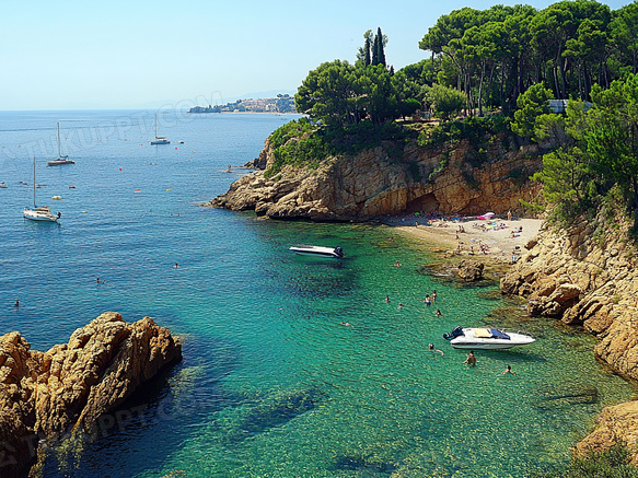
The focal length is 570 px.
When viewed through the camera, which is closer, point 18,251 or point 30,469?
point 30,469

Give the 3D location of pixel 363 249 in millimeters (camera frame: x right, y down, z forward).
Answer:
(4503, 1111, 58868)

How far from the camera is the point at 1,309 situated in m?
41.1

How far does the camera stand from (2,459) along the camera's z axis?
2231 centimetres

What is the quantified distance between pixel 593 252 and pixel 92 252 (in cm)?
4571

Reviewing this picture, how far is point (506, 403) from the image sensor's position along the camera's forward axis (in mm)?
30032

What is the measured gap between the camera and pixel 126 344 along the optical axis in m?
30.3

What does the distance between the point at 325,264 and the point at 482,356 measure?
2149cm

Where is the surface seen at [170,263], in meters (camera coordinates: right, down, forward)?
(-14.40, 2.33, 54.71)

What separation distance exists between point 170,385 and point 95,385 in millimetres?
4257

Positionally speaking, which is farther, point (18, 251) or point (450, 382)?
point (18, 251)

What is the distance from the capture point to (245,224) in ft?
230

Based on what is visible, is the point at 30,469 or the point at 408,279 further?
the point at 408,279

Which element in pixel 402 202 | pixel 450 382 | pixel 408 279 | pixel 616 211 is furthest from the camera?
pixel 402 202

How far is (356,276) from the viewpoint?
167ft

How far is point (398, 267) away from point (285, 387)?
23.8 metres

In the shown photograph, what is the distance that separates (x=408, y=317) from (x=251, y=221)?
114 feet

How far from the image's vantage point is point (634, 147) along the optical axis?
39868 millimetres

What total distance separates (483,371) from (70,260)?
40.1 m

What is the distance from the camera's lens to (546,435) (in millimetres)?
26991

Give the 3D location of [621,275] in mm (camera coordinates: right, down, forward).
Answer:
(19348, 2322, 38502)

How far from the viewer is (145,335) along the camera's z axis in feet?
104

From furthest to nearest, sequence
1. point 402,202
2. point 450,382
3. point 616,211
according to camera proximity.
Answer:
1. point 402,202
2. point 616,211
3. point 450,382
